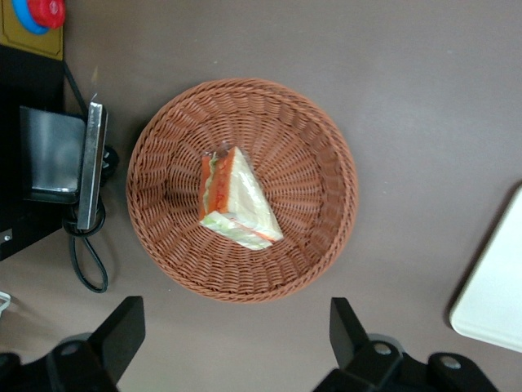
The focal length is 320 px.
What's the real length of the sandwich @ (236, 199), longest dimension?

~13.9 cm.

